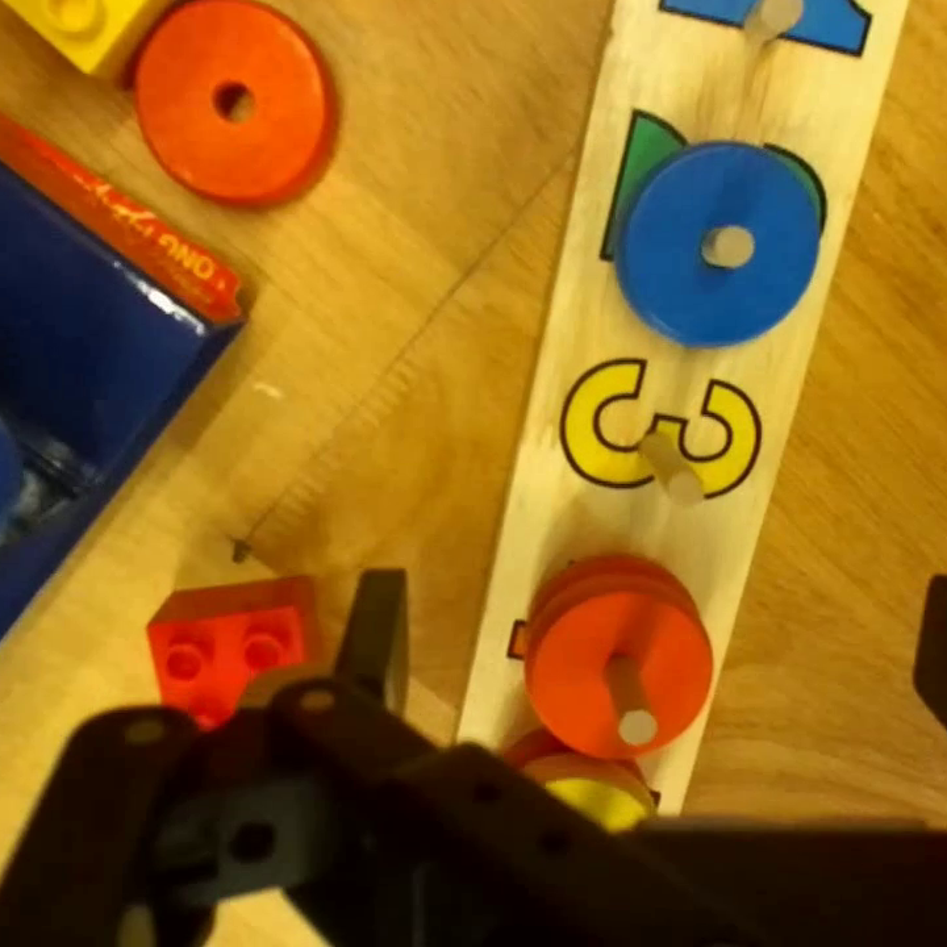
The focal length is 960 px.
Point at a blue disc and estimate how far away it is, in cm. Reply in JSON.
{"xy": [725, 186], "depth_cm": 17.3}
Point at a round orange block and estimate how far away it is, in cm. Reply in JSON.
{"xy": [234, 94], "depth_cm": 18.4}
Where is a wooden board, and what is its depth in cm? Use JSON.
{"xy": [689, 87], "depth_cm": 18.0}
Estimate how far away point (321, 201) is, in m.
0.195
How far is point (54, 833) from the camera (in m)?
0.091
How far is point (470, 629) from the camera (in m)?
0.218
